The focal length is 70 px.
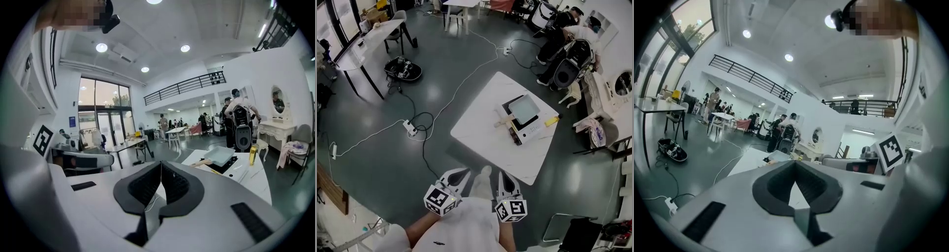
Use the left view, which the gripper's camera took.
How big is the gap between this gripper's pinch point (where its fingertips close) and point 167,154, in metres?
2.735

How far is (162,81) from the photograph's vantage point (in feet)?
16.808

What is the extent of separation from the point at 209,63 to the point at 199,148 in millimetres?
6336

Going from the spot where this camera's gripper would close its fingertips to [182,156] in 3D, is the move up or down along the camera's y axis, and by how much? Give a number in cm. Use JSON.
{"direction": "down", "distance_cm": 93.9}

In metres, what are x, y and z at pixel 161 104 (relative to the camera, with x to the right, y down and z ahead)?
(0.065, -1.591, 5.338)

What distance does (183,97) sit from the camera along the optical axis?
4533mm

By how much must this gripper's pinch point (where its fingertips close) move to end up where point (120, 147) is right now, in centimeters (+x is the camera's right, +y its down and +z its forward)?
(-113.1, 54.0, 181.0)

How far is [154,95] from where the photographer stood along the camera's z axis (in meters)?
5.517

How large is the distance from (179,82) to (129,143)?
474.7 cm

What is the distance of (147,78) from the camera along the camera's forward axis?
5489mm

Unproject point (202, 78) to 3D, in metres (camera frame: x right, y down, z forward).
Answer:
(2.586, -2.877, 3.795)

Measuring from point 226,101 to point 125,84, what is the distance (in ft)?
19.157

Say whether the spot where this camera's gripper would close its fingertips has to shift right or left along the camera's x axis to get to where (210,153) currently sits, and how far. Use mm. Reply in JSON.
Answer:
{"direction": "right", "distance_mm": 416}

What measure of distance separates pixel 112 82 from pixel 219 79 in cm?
698.5

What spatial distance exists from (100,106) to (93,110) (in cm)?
47.1

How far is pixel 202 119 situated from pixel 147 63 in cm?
490.6

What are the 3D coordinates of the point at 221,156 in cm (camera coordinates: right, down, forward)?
(48.3, 24.3, 46.6)

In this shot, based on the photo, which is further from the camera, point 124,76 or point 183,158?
point 124,76

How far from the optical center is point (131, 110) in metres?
5.253

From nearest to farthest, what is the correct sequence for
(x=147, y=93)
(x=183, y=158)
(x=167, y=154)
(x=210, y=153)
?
(x=210, y=153), (x=183, y=158), (x=167, y=154), (x=147, y=93)

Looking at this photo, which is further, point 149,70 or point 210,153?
point 149,70

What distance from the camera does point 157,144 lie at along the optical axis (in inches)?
168.10

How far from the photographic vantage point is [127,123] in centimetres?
489.6

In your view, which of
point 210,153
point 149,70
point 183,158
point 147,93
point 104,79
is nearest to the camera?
point 210,153

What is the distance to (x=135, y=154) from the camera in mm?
3064

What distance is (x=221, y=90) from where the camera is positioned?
131.67 inches

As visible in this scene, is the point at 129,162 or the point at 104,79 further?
the point at 104,79
